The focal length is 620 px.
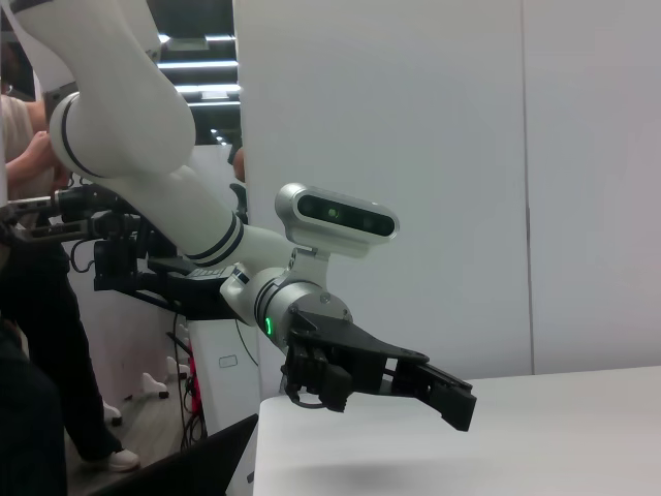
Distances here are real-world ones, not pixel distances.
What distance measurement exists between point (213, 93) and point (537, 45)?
3.219 m

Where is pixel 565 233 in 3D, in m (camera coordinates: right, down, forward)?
(0.342, -0.026, 0.939)

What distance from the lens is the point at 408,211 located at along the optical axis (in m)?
0.917

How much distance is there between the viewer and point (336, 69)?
880 mm

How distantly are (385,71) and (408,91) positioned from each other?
43 millimetres

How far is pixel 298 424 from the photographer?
0.730 metres

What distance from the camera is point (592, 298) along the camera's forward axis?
37.34 inches

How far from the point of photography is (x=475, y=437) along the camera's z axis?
65.8 cm

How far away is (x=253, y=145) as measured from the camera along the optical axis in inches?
34.45

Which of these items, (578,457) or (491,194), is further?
(491,194)

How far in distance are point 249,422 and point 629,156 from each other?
25.93 inches

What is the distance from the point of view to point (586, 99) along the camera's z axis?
917 mm

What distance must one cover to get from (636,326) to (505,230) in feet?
0.808

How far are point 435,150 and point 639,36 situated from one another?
33.1 centimetres

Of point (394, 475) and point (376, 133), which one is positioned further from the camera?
point (376, 133)

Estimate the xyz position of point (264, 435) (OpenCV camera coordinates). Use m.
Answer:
(-0.079, 0.205, 0.698)

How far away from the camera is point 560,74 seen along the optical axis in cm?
91.2

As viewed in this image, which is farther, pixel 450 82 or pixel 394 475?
pixel 450 82

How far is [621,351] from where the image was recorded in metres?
0.955

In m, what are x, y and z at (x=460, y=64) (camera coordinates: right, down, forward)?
(0.177, -0.266, 0.900)

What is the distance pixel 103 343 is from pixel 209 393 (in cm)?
86.3
